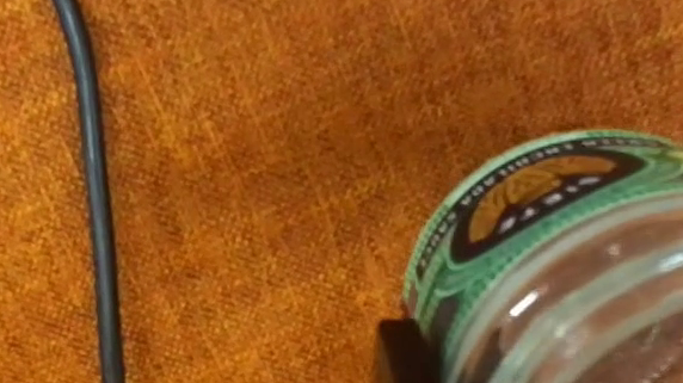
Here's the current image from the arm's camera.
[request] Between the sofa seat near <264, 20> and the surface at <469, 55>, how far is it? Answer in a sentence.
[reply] The straight-line distance between the surface at <469, 55> and the sofa seat near <264, 20> is 2.0 inches.
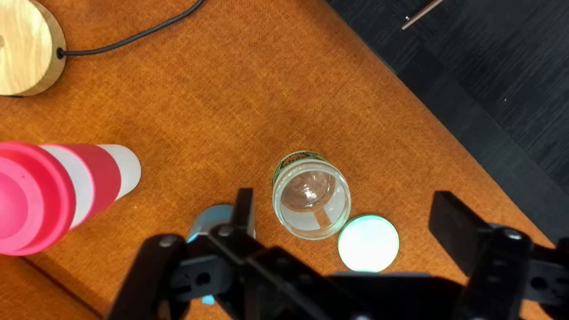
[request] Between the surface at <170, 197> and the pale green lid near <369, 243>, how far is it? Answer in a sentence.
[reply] The straight-line distance between the pale green lid near <369, 243> and the surface at <170, 197> is 11.1 inches.
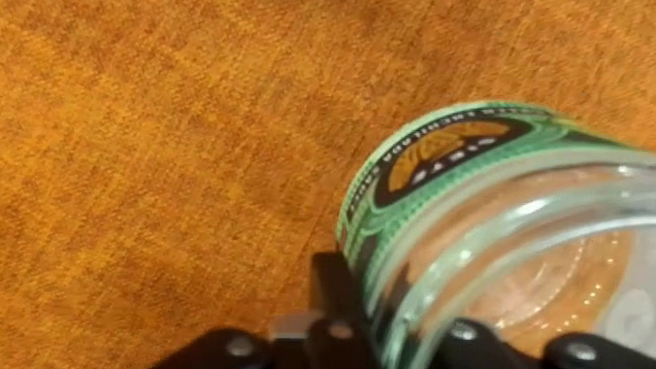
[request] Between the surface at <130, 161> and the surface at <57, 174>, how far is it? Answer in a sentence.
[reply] The straight-line distance between the surface at <57, 174> and the surface at <130, 161> is 1.1 inches.
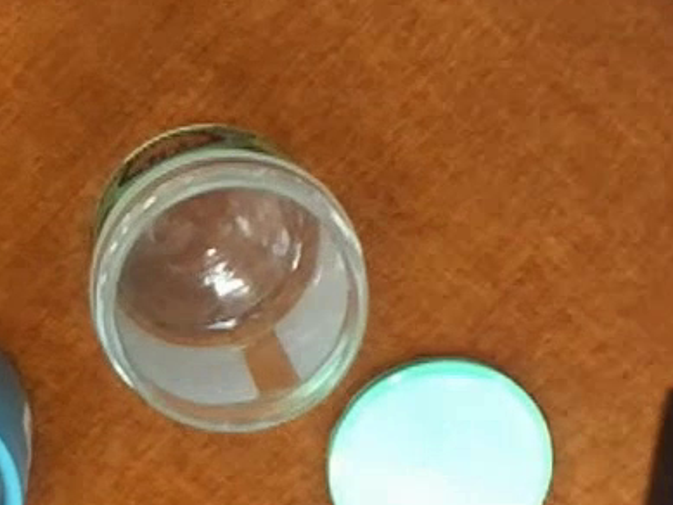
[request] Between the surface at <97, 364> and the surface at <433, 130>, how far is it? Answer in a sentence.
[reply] The straight-line distance between the surface at <433, 130> and the surface at <97, 364> is 6.1 inches.
